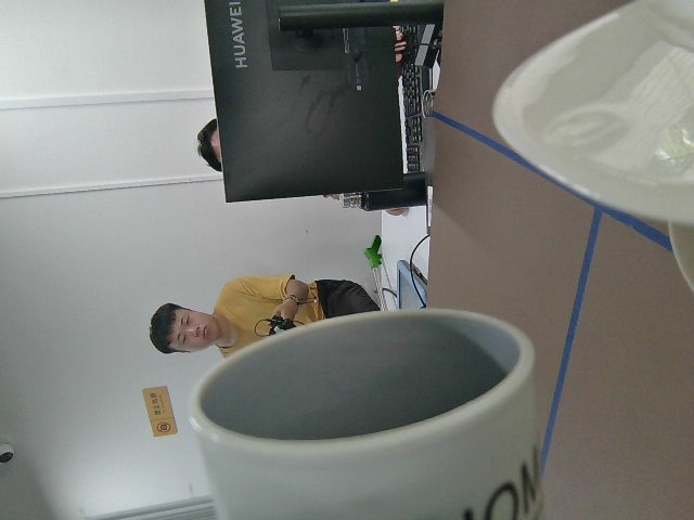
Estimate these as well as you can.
- So how much further back is point 129,81 than point 569,200, then? Use inches. Format: JSON
- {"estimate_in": 75.8}
- Need depth of point 556,314 from the camera. Use inches. Format: JSON
- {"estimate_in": 21.1}
- How far does the camera sit from point 287,128? Use inches. Format: JSON
- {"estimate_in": 33.3}
- How much distance separates the camera from point 537,478? Use inches. Format: JSON
- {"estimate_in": 4.5}
